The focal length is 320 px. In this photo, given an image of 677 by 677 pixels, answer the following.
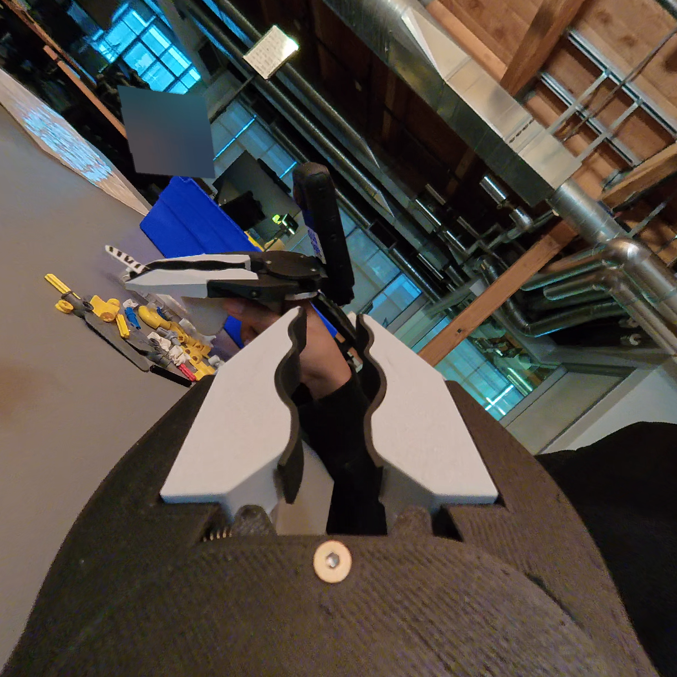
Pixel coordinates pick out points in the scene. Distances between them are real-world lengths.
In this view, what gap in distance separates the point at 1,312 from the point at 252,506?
171 mm

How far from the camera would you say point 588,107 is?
8.371ft

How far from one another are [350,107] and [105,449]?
5617 millimetres

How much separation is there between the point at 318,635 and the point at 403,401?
54 millimetres

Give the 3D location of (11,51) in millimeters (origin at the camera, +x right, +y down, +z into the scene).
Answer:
(-3375, -2951, 3342)

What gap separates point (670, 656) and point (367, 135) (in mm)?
5597

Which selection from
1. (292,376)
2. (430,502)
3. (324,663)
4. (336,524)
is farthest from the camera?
(336,524)

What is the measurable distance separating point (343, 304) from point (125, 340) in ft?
0.62

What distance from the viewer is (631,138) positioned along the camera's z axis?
248.7cm

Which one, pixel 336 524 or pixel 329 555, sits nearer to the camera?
pixel 329 555

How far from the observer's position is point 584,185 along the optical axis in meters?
2.79

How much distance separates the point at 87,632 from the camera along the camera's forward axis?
4.2 centimetres

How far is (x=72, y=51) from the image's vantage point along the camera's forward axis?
4412mm

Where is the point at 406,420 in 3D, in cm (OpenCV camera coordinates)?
(1.7, 2.1, 8.0)

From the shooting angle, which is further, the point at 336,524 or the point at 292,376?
the point at 336,524

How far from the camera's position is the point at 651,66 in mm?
2127

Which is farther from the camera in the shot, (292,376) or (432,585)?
(292,376)

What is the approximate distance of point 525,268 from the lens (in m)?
2.82

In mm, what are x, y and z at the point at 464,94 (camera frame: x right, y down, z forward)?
(919, -1768, 2361)

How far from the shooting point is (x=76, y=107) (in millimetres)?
1949

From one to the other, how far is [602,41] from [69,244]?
3442 millimetres

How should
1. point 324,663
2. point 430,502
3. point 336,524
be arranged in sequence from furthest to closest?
point 336,524, point 430,502, point 324,663

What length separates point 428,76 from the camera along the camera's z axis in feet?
8.07
